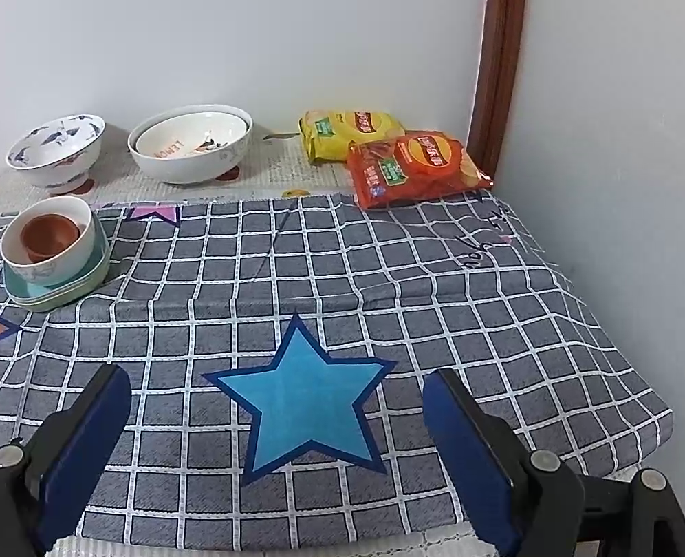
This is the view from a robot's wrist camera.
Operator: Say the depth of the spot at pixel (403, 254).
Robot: 50.6 cm
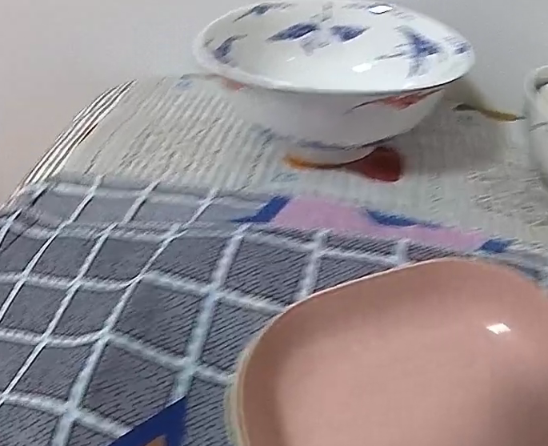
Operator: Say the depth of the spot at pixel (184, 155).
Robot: 35.3 cm
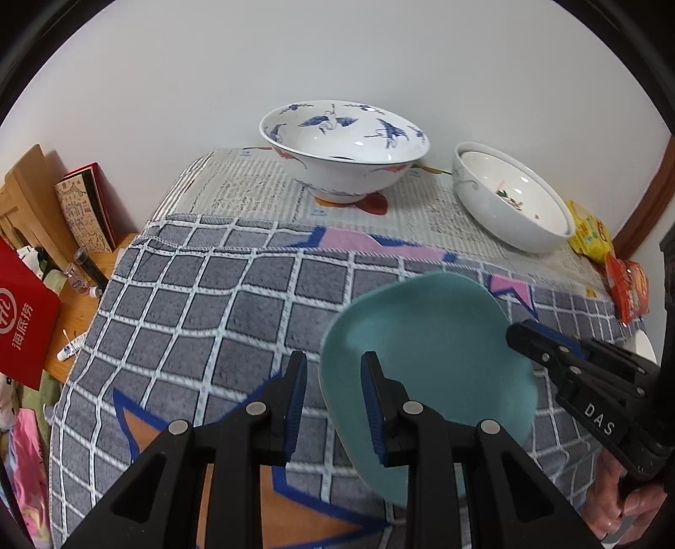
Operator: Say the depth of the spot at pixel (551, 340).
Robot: 11.5 cm
